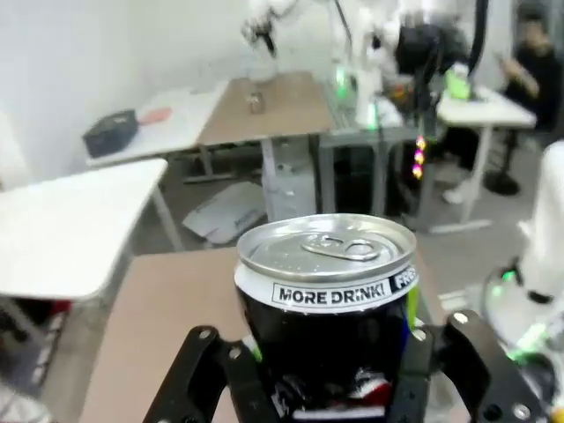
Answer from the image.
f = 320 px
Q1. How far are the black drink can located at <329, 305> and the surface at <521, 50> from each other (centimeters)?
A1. 253.0

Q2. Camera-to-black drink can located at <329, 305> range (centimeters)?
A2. 8.7

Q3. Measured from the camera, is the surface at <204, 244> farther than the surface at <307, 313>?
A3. Yes.

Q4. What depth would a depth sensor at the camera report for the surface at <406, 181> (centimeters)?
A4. 182.1

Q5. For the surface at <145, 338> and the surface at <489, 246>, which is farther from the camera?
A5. surface at <489, 246>

